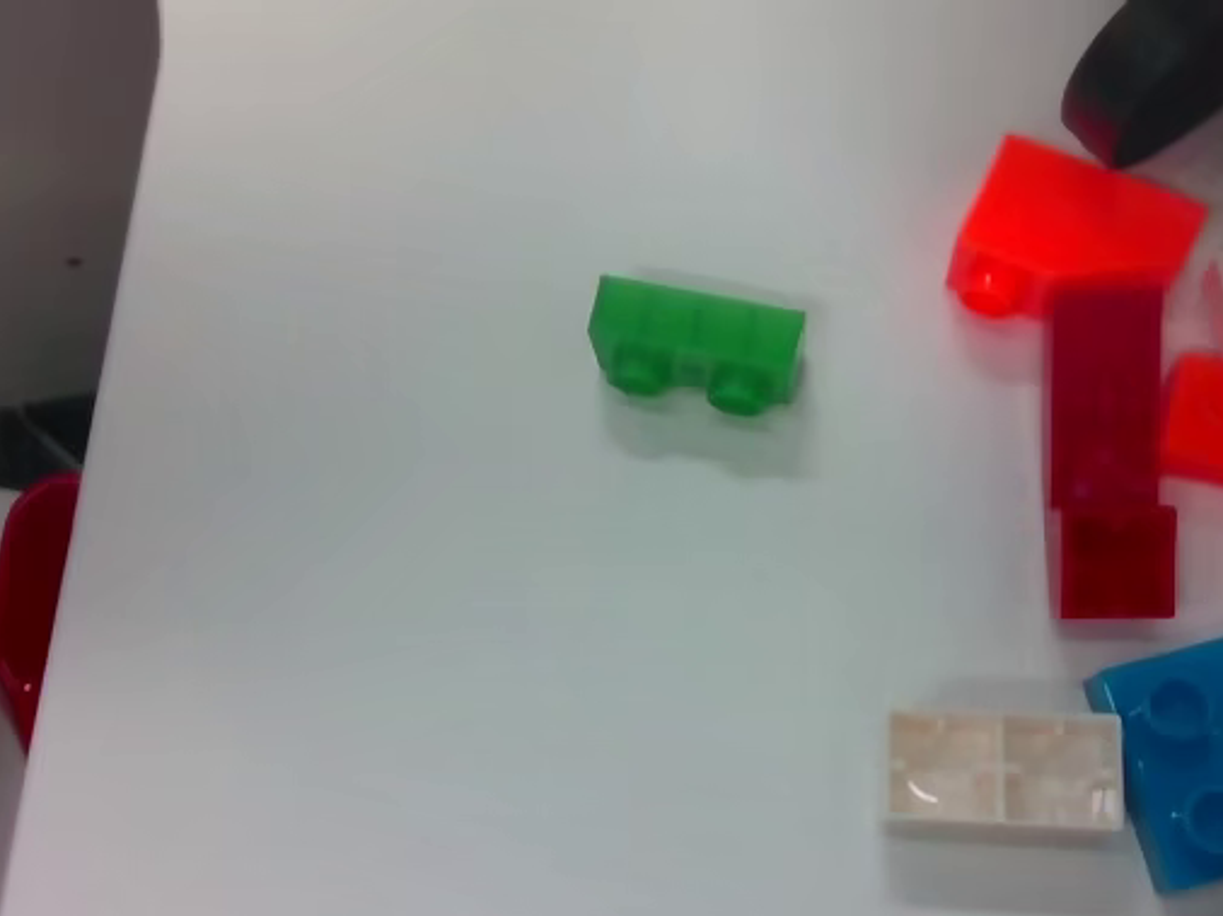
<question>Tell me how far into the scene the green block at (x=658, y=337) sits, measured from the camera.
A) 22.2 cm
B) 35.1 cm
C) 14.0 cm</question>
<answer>A</answer>
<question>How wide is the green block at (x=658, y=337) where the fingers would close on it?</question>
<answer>1.4 cm</answer>
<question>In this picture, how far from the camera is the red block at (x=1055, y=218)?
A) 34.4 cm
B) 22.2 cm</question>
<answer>B</answer>
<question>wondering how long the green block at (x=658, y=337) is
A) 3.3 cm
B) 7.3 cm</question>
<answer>A</answer>
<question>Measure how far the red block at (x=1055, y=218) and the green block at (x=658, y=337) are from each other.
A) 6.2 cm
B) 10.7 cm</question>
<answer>A</answer>
